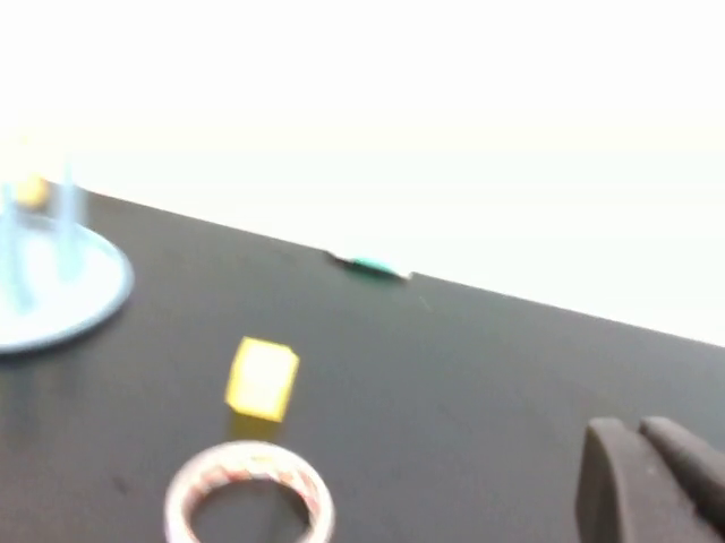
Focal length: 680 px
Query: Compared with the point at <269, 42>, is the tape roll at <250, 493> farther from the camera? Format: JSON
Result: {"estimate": false}
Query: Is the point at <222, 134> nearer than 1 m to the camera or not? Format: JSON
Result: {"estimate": true}
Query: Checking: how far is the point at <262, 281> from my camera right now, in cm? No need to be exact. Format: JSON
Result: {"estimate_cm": 64}
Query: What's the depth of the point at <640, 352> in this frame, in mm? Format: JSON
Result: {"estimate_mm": 669}
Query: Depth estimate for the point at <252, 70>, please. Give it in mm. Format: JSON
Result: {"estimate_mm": 666}
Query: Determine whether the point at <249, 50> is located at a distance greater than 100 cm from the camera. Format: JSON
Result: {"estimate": false}
